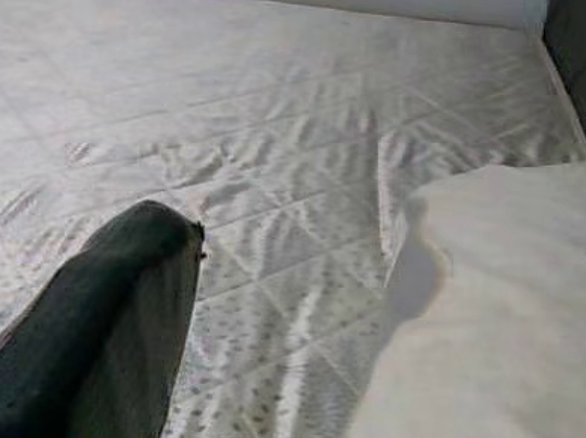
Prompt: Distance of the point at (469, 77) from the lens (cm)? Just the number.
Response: 105.0

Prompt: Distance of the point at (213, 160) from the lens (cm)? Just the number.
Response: 82.1

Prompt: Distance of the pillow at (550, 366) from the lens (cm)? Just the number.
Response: 36.0

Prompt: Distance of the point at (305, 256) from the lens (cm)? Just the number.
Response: 67.9

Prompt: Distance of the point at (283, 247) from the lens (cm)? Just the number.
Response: 69.1

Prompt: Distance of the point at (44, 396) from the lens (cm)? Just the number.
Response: 5.9

